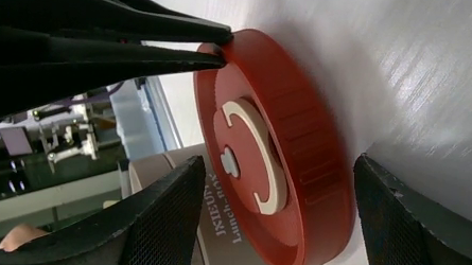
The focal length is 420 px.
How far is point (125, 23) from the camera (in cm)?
14.0
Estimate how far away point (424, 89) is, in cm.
11.3
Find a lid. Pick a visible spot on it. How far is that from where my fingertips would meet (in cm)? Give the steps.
Where the fingertips would meet: pixel (279, 163), depth ≈ 14.9 cm
Lid: pixel (300, 219), depth ≈ 14.4 cm
Ahead = object depth - fingertip depth = 14.4 - 14.9 = -0.5 cm
Right of the fingertips ≈ 0.8 cm
Down from the fingertips ≈ 1.9 cm
Distance = √(ahead² + right² + down²) = √((-0.5)² + 0.8² + 1.9²) = 2.1 cm
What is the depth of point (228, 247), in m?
0.232
